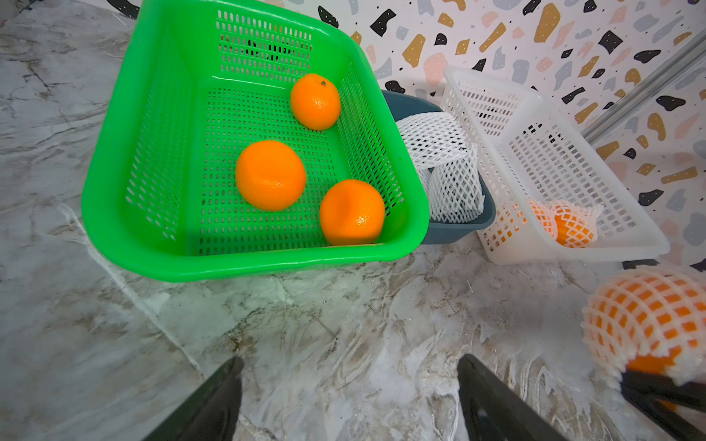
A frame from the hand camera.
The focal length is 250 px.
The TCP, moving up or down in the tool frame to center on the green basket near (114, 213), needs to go 2.3 centimetres up.
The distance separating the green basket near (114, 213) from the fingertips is 17.8 centimetres.
